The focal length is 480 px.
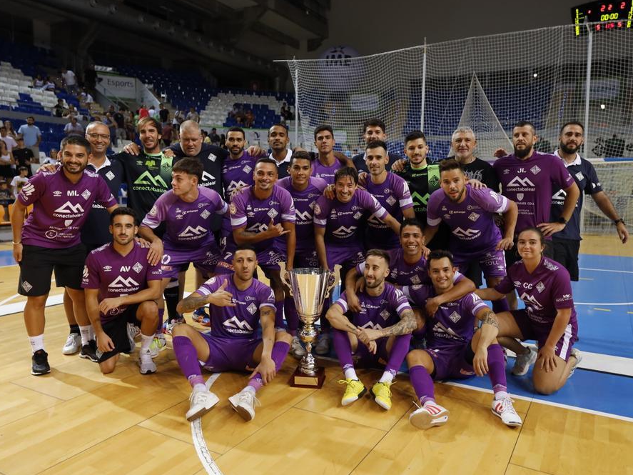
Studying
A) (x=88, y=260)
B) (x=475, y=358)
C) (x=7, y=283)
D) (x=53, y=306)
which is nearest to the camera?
(x=475, y=358)

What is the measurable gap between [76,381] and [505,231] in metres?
3.79

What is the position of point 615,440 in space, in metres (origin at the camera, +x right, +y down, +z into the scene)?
(1.80, 1.22, 2.85)

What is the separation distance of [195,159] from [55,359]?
2.18 meters

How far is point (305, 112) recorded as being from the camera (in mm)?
13122

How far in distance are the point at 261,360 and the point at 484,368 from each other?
159cm

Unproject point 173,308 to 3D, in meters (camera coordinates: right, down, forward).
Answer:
(-1.56, 0.78, 5.30)

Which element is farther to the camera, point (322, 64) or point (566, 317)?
point (322, 64)

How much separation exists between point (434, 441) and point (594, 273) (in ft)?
22.4

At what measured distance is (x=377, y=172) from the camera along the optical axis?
4489 millimetres

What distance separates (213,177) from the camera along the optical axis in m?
5.14

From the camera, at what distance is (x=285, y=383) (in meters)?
3.78

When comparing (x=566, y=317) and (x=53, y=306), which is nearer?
(x=566, y=317)

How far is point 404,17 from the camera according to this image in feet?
74.9

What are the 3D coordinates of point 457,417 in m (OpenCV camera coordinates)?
(0.94, 1.20, 3.19)

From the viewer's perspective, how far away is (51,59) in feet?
67.5

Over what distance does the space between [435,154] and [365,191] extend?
41.0 ft

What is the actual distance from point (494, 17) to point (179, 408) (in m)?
22.3

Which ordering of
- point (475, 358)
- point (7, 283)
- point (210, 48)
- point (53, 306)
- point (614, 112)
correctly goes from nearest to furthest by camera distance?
point (475, 358) → point (53, 306) → point (7, 283) → point (614, 112) → point (210, 48)

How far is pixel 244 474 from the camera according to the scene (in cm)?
253

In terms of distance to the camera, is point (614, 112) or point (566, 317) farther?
point (614, 112)

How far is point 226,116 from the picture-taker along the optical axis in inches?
971

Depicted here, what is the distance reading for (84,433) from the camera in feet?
9.80
